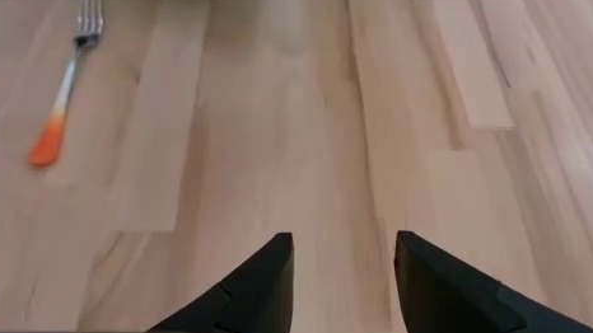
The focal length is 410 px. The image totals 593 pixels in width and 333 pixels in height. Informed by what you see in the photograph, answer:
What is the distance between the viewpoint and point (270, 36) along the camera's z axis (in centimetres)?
38.5

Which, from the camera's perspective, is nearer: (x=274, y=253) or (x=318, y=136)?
(x=274, y=253)

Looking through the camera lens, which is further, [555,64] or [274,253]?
[555,64]

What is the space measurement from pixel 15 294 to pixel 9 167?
92 mm

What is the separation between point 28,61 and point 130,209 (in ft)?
0.545

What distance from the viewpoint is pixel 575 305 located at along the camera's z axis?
27.0 centimetres

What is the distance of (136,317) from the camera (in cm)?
24.1

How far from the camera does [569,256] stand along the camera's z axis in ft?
0.952

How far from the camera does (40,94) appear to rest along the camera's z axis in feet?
1.059

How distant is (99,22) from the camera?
37.0cm

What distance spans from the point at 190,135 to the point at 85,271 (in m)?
0.118

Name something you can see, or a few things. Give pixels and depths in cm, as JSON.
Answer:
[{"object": "fork", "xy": [66, 79], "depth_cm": 33.2}]

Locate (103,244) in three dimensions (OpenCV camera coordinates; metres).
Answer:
(-0.121, 0.050, 0.263)

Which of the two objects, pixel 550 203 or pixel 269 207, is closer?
pixel 269 207

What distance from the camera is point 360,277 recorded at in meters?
0.267

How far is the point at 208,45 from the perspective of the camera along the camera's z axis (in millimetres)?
370

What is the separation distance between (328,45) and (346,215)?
0.176 metres

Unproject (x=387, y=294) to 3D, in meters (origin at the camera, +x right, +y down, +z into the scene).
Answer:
(0.059, 0.083, 0.262)
